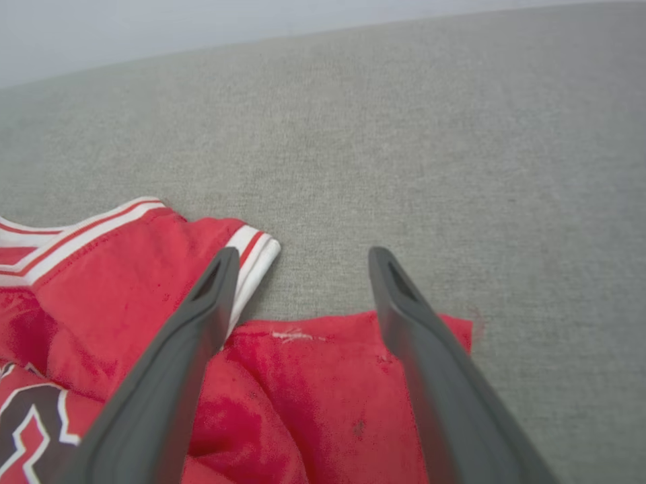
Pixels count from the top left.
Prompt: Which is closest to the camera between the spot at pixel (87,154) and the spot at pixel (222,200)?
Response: the spot at pixel (222,200)

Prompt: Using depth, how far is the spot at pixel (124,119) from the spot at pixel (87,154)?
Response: about 49 millimetres

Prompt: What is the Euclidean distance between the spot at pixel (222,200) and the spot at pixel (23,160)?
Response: about 219 millimetres

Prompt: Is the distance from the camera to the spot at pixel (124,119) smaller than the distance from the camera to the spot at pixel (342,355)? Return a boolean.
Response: false

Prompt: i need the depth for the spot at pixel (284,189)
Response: about 210 millimetres

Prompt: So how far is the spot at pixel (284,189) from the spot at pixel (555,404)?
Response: about 173 millimetres

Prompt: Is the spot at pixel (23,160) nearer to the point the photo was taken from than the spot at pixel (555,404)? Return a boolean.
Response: false

